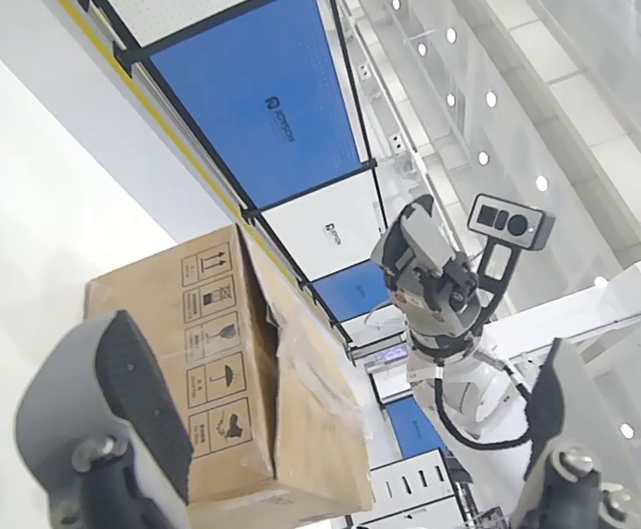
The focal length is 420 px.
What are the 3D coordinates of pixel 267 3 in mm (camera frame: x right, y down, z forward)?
(-271, -1325, 2308)

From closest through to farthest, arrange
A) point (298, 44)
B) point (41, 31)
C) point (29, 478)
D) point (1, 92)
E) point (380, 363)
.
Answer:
point (29, 478)
point (1, 92)
point (41, 31)
point (298, 44)
point (380, 363)

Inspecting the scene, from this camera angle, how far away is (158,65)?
2438 millimetres

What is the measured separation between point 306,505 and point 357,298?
189.02 inches

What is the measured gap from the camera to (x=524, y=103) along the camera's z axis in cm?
651.3

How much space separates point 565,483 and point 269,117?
9.786ft

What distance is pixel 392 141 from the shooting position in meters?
6.38

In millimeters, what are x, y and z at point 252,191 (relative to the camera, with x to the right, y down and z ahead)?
(-516, -555, 3347)

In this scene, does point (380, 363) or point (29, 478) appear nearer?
point (29, 478)

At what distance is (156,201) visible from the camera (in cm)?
210.9

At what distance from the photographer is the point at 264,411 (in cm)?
29.1

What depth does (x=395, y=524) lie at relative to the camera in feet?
9.12

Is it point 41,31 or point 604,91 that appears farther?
point 604,91

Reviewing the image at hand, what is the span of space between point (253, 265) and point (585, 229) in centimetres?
673.8

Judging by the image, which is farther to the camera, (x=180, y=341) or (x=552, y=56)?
(x=552, y=56)

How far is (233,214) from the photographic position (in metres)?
3.24

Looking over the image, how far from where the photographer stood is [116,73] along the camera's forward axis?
2.21 metres

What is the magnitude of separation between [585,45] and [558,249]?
2.74 m

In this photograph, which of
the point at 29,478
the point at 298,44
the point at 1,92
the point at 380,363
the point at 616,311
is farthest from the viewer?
the point at 380,363

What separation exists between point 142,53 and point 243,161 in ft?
3.03

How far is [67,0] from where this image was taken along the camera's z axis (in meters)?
1.98

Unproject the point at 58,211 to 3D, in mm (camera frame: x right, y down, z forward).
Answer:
(-254, -51, 421)

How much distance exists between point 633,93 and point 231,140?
5.14 meters
